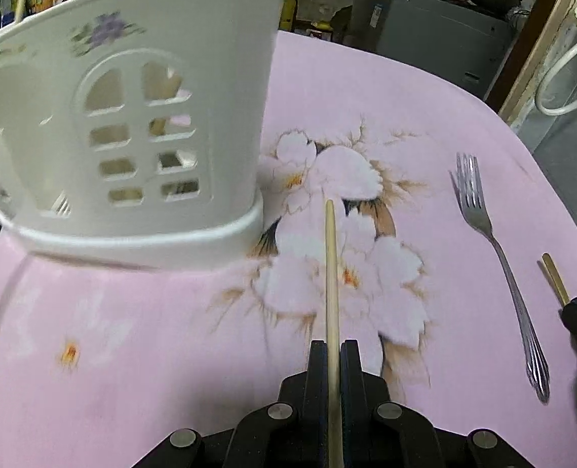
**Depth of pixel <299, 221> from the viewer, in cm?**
Around 17.1 cm.

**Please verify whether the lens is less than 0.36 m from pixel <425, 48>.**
No.

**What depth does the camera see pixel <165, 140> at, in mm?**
Around 98 mm.

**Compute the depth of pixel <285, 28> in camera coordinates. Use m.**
Around 1.350 m.

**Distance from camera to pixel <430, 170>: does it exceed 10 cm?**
Yes.

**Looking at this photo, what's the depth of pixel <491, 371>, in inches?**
Around 4.8 in.

